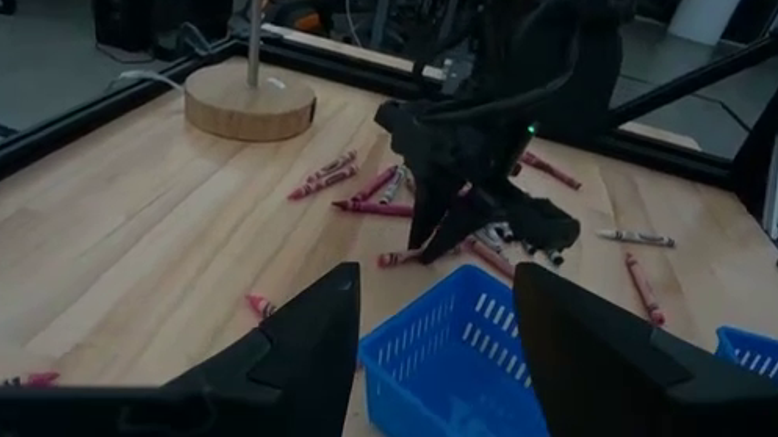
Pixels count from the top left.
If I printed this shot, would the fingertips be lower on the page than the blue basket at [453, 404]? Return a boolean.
False
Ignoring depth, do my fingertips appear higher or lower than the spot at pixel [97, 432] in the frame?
Higher
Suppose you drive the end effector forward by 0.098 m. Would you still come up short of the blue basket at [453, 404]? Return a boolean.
True
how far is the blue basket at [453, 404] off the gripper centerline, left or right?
Right by 2.2 cm
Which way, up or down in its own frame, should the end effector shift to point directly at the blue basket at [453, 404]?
Down
